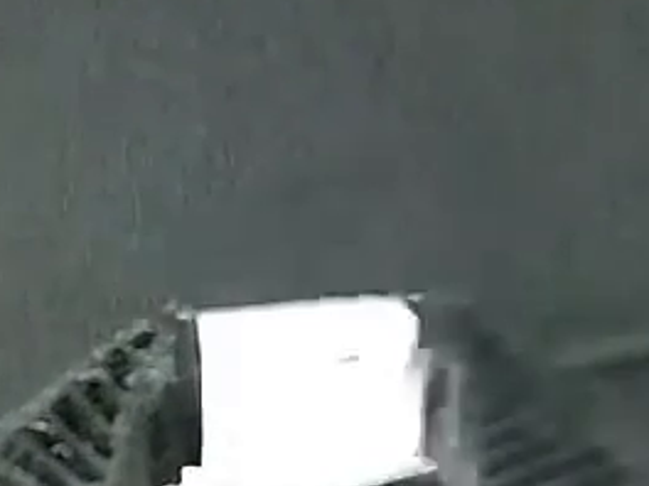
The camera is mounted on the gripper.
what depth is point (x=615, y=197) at 22.3 centimetres.
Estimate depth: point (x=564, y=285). 21.5 centimetres.
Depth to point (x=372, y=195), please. 21.8 centimetres.
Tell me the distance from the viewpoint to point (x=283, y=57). 22.8 centimetres.
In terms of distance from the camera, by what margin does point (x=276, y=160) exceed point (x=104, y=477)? 11.7 centimetres.
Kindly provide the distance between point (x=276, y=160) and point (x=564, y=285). 6.0 centimetres.
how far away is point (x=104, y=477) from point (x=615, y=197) 14.7 centimetres.
